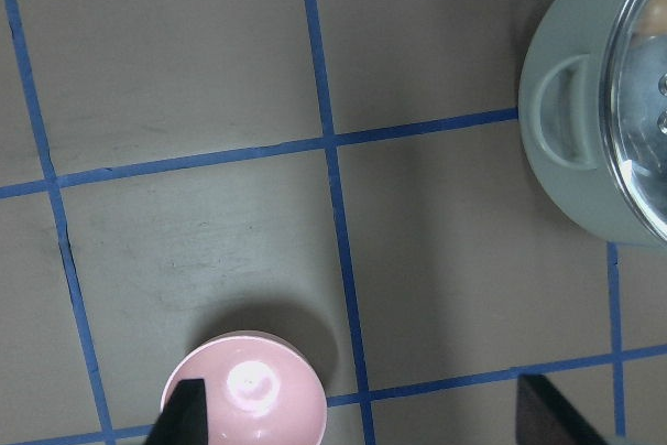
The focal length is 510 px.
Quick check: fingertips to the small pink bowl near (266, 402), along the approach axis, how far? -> About 287 millimeters
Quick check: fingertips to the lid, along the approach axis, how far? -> About 163 millimeters
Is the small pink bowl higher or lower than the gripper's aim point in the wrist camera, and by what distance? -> Down 152 millimeters
